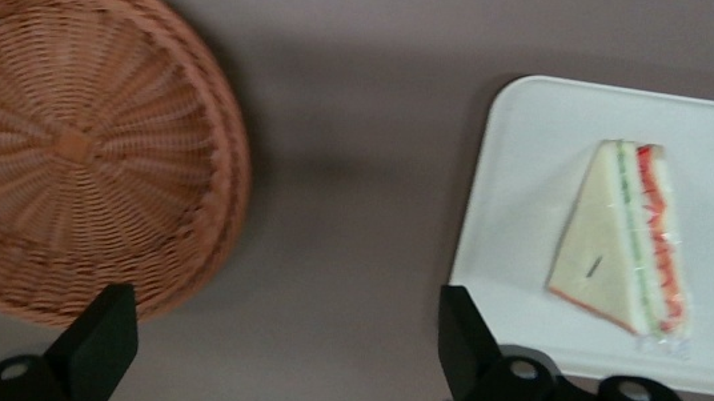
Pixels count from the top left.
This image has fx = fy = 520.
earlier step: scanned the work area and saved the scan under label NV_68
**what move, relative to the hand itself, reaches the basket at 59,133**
Left by 0.206 m, up by 0.004 m, forward by 0.258 m.

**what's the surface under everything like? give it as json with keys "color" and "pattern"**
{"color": "grey", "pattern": "plain"}

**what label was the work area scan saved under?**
NV_68

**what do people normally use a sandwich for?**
it's eaten as a snack or a light meal.

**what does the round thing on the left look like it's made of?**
woven wicker

